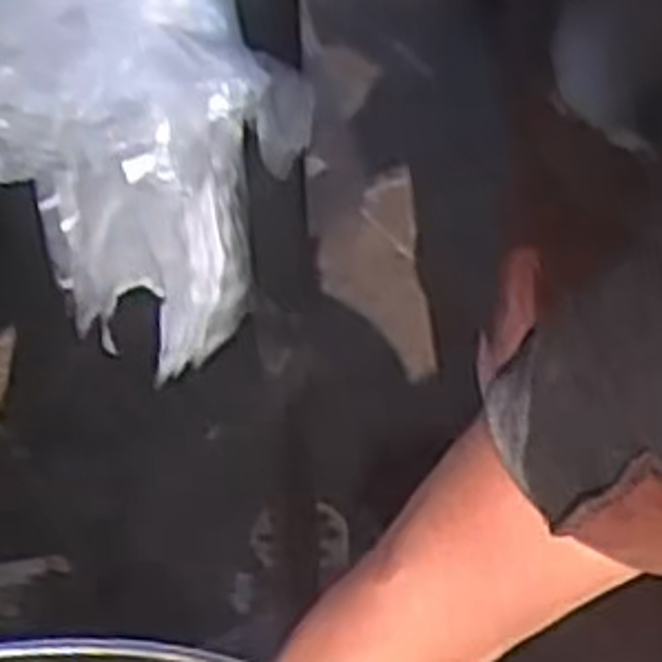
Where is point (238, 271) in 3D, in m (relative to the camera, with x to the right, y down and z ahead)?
(-0.048, -0.030, 0.735)

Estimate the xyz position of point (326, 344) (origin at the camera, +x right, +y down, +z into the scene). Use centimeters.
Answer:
(-0.5, 1.8, 174.3)

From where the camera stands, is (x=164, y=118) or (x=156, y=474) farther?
(x=156, y=474)

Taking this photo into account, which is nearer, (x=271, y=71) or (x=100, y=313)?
(x=271, y=71)

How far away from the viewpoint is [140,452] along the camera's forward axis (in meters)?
1.700

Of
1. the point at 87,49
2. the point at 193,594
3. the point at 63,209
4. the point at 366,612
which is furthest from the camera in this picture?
the point at 193,594

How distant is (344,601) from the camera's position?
45.0 centimetres

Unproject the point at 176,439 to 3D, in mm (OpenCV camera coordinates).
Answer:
(-190, 134, 1707)

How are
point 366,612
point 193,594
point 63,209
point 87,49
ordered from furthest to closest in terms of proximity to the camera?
1. point 193,594
2. point 63,209
3. point 87,49
4. point 366,612

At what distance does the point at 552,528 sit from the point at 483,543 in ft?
0.081

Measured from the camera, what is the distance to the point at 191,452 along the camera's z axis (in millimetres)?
1717

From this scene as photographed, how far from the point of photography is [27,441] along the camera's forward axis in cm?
165.4

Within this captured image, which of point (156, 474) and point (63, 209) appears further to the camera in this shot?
point (156, 474)

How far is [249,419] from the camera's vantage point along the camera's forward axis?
5.677ft

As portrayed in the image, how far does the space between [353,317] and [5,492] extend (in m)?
0.481

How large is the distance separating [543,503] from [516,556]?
24mm

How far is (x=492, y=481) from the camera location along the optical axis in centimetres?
42.8

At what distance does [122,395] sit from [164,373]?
0.934 meters

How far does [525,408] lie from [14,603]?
3.707 feet

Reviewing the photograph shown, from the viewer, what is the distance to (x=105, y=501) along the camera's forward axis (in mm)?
1689

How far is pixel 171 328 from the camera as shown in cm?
74.4

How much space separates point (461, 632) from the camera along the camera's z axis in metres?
0.441

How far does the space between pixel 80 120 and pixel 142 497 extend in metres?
1.120
